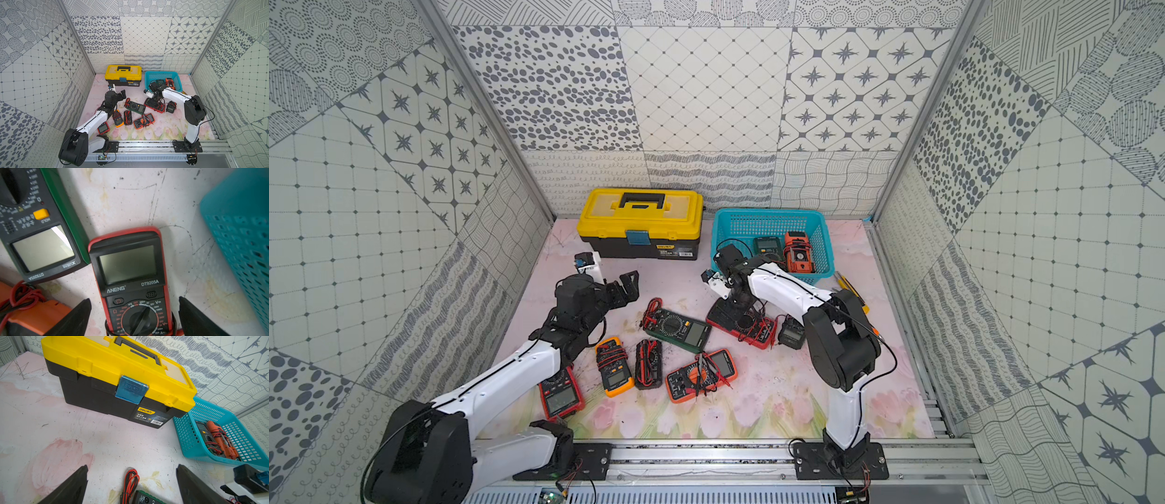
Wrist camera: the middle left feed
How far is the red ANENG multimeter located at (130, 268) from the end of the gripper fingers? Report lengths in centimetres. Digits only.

3

